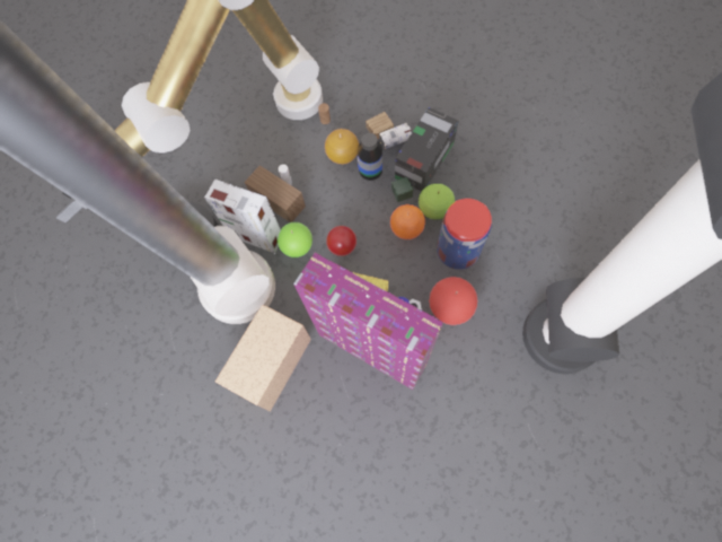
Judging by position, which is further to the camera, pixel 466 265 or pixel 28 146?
pixel 466 265

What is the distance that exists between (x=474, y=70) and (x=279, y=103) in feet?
1.42

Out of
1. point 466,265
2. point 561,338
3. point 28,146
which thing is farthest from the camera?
point 466,265

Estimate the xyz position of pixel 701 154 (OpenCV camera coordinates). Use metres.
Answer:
(0.268, -0.092, 0.407)

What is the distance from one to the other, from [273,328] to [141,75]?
724mm

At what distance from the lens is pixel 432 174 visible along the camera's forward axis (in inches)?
40.50

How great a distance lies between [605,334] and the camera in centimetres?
75.2

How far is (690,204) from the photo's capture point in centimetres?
44.0

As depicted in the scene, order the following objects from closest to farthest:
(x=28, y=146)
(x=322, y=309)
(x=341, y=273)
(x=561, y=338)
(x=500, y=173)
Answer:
1. (x=28, y=146)
2. (x=341, y=273)
3. (x=322, y=309)
4. (x=561, y=338)
5. (x=500, y=173)

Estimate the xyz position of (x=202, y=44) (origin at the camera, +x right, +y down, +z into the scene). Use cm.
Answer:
(-24.7, -35.3, 80.7)

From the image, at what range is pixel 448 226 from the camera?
85.6 centimetres

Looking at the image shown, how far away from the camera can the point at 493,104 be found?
1.10m

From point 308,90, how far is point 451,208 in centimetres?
43.2

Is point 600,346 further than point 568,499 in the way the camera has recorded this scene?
No

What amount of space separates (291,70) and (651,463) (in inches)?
36.51

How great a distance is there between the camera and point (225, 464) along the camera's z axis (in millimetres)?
869

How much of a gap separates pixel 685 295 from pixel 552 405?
1.070ft

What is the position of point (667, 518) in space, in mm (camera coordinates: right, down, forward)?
(480, 388, 811)

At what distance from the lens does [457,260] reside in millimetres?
928

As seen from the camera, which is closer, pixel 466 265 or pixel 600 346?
pixel 600 346

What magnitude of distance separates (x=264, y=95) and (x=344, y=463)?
2.565ft

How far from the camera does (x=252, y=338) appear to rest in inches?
33.16

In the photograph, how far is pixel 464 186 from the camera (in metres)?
1.04
